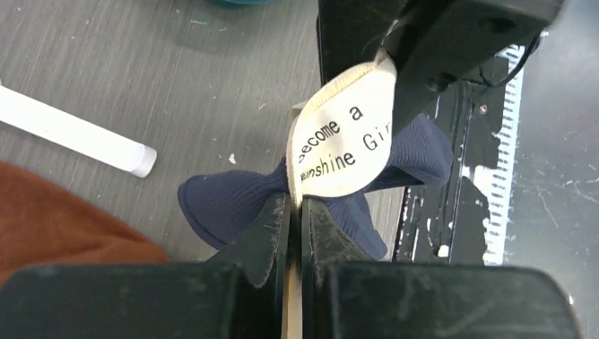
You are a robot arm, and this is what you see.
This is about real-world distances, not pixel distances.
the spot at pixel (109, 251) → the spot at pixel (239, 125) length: 171 mm
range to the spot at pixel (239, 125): 406 mm
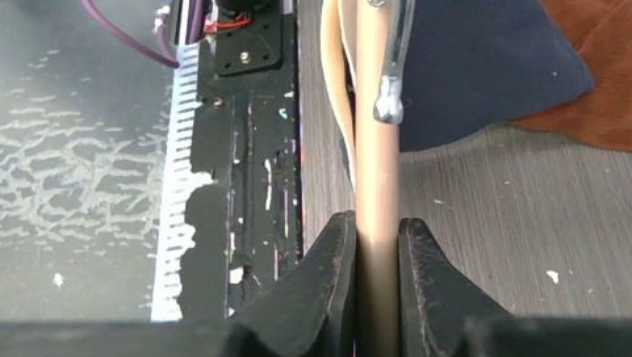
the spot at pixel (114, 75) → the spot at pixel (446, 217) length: 388 mm
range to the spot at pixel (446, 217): 448 mm
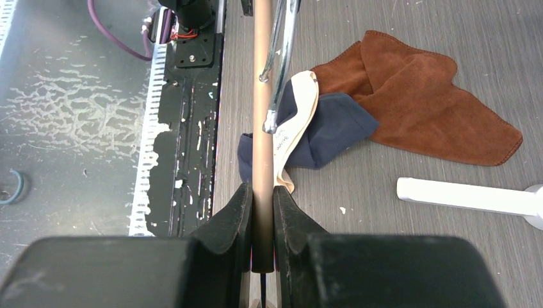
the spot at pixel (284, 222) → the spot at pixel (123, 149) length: 448 mm
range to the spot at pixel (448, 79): 383 mm
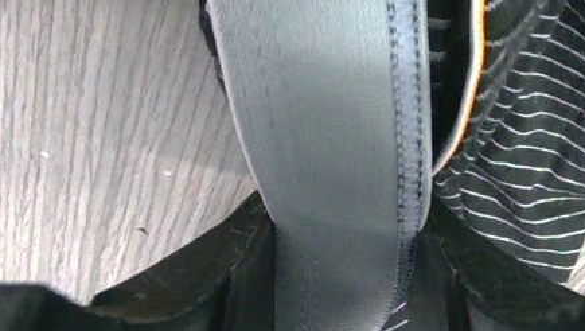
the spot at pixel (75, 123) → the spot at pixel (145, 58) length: 28 mm
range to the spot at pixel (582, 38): 108 mm
